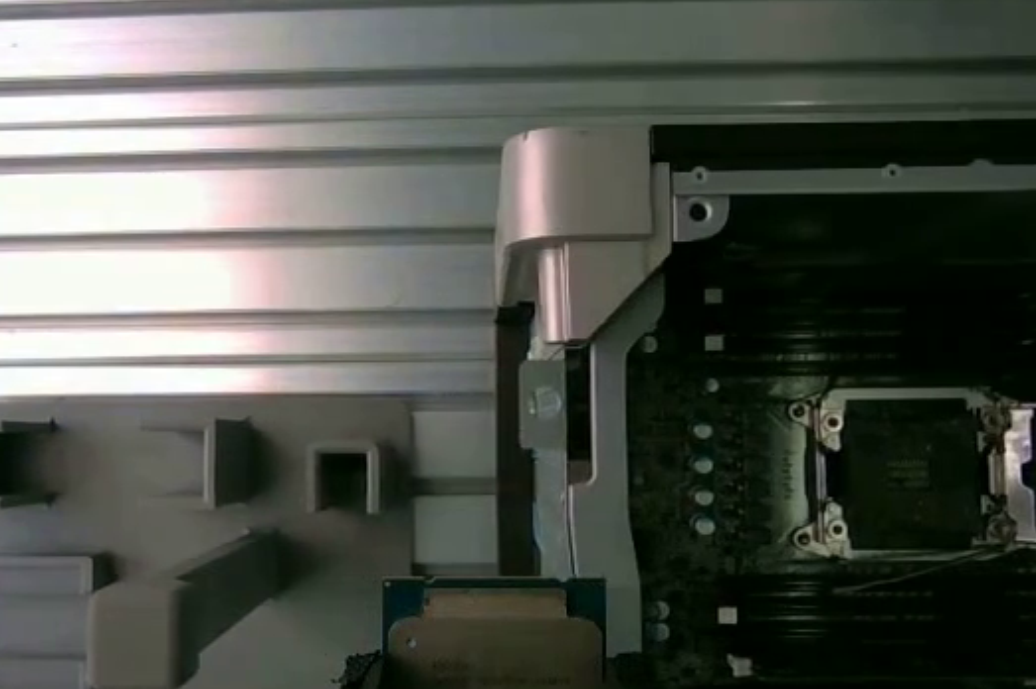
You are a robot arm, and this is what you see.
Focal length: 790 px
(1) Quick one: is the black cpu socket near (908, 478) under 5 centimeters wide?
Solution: no
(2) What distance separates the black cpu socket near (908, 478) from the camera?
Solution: approx. 34.0 centimeters
